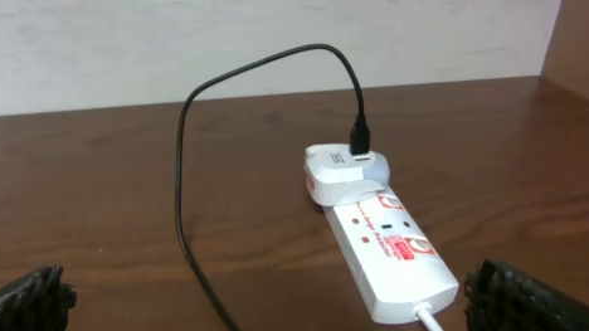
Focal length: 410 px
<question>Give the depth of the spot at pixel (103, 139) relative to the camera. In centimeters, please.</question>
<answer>I'd say 50.2 cm.</answer>
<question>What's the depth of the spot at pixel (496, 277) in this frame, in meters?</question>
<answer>Roughly 0.086 m from the viewpoint.</answer>
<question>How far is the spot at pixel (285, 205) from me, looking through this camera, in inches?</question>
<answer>About 15.4 in.</answer>
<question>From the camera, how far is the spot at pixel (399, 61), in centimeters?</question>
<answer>I'd say 64.4 cm.</answer>
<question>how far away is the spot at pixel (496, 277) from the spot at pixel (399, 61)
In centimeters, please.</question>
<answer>roughly 60.0 cm</answer>
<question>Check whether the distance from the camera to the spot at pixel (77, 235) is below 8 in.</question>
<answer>no</answer>
